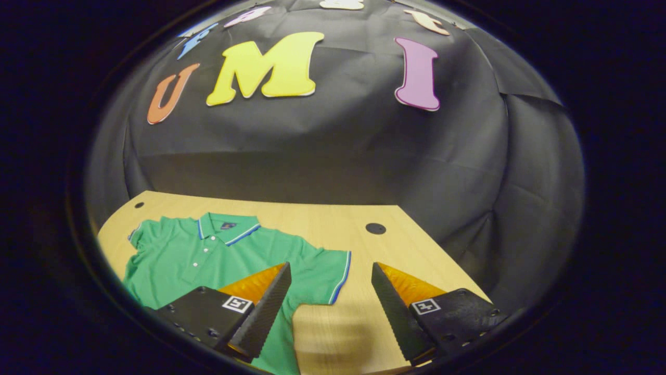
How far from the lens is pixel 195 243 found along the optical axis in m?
0.286

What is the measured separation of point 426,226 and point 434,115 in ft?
1.436

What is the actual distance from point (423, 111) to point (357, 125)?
20.7 centimetres

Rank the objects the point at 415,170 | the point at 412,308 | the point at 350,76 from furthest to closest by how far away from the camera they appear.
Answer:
the point at 415,170
the point at 350,76
the point at 412,308

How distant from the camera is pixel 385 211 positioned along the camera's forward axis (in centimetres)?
50.1

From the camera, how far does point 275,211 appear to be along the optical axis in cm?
46.2

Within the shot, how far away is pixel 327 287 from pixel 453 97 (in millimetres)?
661

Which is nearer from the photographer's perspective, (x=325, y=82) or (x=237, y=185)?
(x=325, y=82)

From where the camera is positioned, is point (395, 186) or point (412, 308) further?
point (395, 186)

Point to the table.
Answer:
(354, 229)

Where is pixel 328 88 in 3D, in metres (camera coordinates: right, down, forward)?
(-0.007, -0.336, 0.347)

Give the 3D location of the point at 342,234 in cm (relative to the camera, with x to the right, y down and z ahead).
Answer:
(2.8, 7.8, 38.5)

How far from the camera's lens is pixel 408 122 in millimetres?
392

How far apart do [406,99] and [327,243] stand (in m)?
0.468

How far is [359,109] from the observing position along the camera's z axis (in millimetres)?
379

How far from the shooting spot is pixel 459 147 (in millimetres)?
412

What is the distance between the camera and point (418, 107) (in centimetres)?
36.3

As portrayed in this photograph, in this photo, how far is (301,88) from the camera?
0.344 metres
